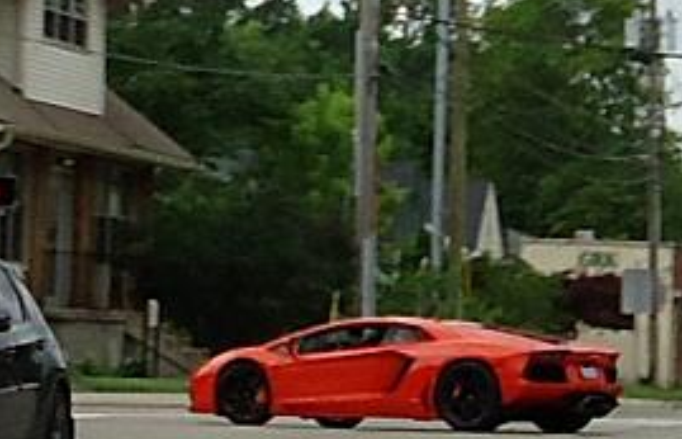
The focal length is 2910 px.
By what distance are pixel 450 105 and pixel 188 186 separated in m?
8.28

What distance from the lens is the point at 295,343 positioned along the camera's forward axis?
3100 cm

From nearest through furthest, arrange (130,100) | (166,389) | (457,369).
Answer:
(457,369) → (166,389) → (130,100)

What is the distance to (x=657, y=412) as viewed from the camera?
43.2 meters

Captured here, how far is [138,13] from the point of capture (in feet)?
246

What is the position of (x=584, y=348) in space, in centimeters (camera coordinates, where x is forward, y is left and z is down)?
(3047, -255, 135)

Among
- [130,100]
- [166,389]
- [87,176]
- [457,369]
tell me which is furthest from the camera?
[130,100]

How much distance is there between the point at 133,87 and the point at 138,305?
23.3 meters

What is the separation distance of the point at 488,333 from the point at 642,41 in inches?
1569

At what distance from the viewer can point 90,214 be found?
2019 inches

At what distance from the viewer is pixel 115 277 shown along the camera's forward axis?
5236 centimetres

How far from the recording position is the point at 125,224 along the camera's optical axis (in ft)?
173

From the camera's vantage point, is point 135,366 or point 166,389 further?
point 135,366

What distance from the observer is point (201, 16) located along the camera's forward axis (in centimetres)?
7884

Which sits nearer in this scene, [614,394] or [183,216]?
[614,394]

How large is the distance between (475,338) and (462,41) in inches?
1037

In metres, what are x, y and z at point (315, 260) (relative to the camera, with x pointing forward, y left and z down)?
(52.85, 0.46, 0.73)

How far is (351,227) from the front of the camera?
56.3 metres

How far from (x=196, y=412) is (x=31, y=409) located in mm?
12772

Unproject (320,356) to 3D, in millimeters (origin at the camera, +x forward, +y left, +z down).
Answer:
(30795, 213, 1444)

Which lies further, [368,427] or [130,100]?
[130,100]

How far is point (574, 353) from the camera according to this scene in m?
29.8

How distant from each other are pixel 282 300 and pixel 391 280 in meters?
8.58
